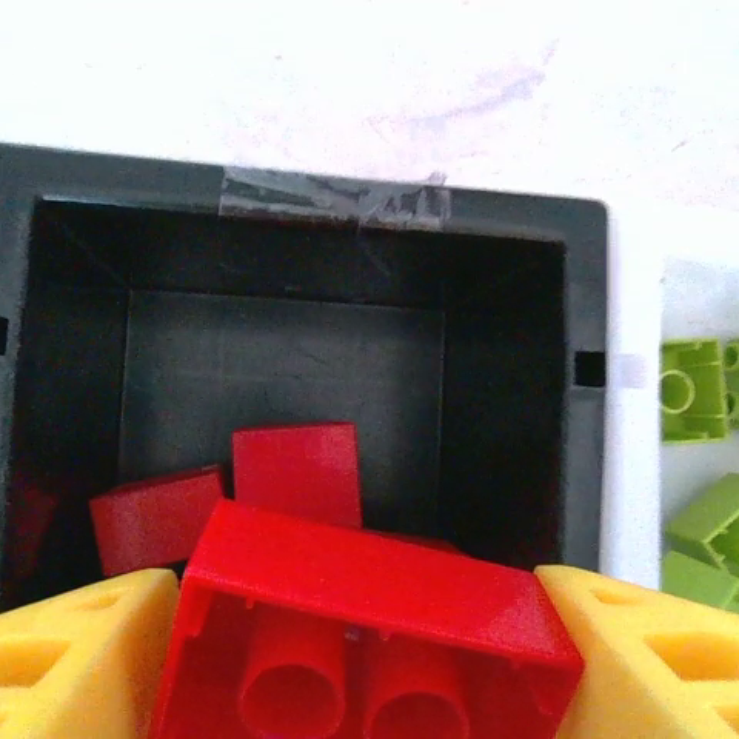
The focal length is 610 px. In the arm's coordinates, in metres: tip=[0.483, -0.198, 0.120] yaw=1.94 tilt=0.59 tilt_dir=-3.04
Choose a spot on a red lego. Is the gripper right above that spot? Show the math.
Red lego: at (373, 593)
Going straight down, the gripper lands at: (353, 600)
Error right in the picture ≈ -0.002 m
Error up in the picture ≈ 0.006 m
Picture right, in the arm's axes = (cos(yaw), sin(yaw)) = (cos(1.94), sin(1.94)) = (-0.361, 0.933)
Picture up, in the arm's axes = (-sin(yaw), cos(yaw)) = (-0.933, -0.361)
Move = error right × picture right + error up × picture up = -0.002 × (-0.361, 0.933) + 0.006 × (-0.933, -0.361) = (-0.005, -0.004) m
New position = tip + move = (0.483, -0.198) + (-0.005, -0.004) = (0.478, -0.202) m
Distance to move = √((-0.005)² + (-0.004)²) = 0.006 m
Lined up (within 0.02 m)? 0.006 < 0.02, so yes
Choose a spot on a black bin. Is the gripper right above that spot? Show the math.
Black bin: at (280, 176)
Going straight down, the gripper lands at: (353, 600)
Error right in the picture ≈ -0.011 m
Error up in the picture ≈ 0.074 m
Picture right, in the arm's axes = (cos(yaw), sin(yaw)) = (cos(1.94), sin(1.94)) = (-0.361, 0.933)
Picture up, in the arm's axes = (-sin(yaw), cos(yaw)) = (-0.933, -0.361)
Move = error right × picture right + error up × picture up = -0.011 × (-0.361, 0.933) + 0.074 × (-0.933, -0.361) = (-0.065, -0.037) m
New position = tip + move = (0.483, -0.198) + (-0.065, -0.037) = (0.418, -0.235) m
Distance to move = √((-0.065)² + (-0.037)²) = 0.075 m
Lined up (within 0.02 m)? 0.075 ≥ 0.02, so no
